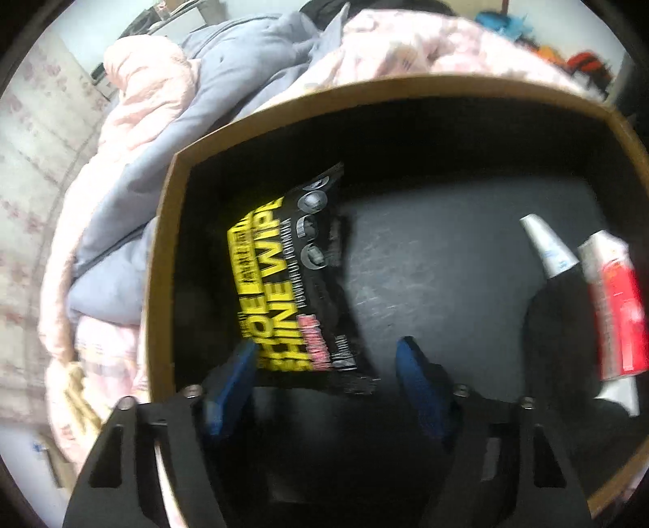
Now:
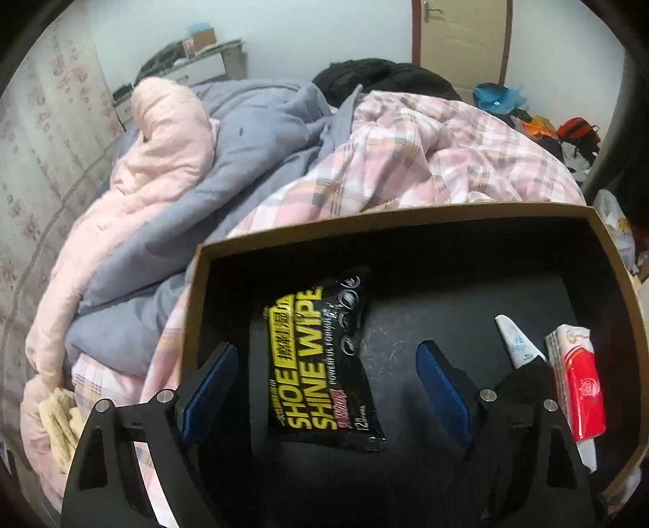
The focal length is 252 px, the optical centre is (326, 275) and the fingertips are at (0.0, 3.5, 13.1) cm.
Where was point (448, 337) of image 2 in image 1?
[463, 241]
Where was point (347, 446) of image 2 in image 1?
[333, 390]
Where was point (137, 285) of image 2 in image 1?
[126, 230]
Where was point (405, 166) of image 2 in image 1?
[403, 68]
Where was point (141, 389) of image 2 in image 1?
[138, 336]
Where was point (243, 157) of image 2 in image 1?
[226, 79]
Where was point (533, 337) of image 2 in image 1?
[567, 243]
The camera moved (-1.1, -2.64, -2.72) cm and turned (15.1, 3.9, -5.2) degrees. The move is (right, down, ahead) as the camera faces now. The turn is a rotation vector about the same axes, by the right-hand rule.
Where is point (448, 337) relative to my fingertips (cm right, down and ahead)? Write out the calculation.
Same point in image 1: (463, 241)
Lens distortion: too large to triangulate
Depth by eye ≈ 17.8 cm
Right of the camera ≈ 9.6 cm
Down from the camera ≈ 4.9 cm
From the fingertips = (right, down, depth) − fingertips = (9.6, 4.9, 17.8) − (0.0, 3.5, 13.1) = (9.6, 1.4, 4.7) cm
Between the fingers? no
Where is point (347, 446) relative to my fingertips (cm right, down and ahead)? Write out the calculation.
Same point in image 1: (333, 390)
Lens distortion: too large to triangulate
Depth by eye ≈ 15.0 cm
Right of the camera ≈ 1.5 cm
Down from the camera ≈ 12.3 cm
From the fingertips = (right, down, depth) − fingertips = (1.5, 12.3, 15.0) − (0.0, 3.5, 13.1) = (1.5, 8.8, 1.9) cm
Between the fingers? no
